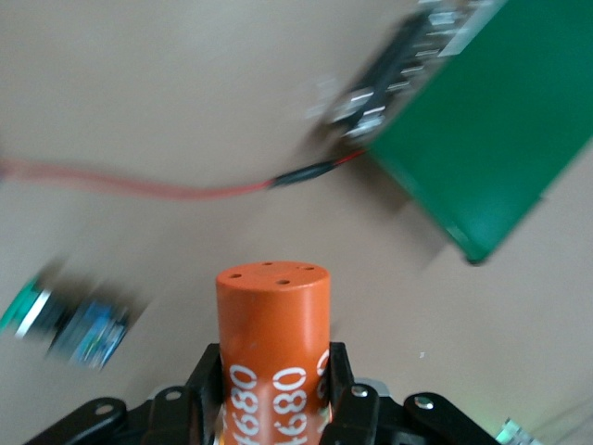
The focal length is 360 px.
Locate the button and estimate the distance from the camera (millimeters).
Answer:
(69,324), 264 millimeters

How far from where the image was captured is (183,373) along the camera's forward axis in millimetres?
332

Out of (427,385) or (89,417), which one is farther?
(427,385)

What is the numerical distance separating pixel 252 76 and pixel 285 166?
74mm

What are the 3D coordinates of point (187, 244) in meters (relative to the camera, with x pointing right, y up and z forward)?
(-0.093, -0.015, 0.298)

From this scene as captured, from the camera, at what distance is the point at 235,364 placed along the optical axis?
0.130 meters

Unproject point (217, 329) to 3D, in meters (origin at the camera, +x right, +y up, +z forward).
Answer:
(-0.075, -0.094, 0.328)

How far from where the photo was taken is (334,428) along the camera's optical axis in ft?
0.296

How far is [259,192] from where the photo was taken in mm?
301

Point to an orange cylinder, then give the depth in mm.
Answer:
(273,342), 123 mm

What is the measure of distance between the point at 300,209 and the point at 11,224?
0.218 m

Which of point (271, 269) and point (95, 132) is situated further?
point (95, 132)

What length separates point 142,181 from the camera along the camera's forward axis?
0.899ft

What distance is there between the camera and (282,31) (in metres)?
0.269

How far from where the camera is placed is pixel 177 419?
0.100 meters

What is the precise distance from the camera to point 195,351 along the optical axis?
1.080 feet

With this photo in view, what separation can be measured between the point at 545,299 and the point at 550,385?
0.144 meters

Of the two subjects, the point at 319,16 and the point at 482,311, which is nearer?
the point at 319,16

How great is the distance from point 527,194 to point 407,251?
117mm
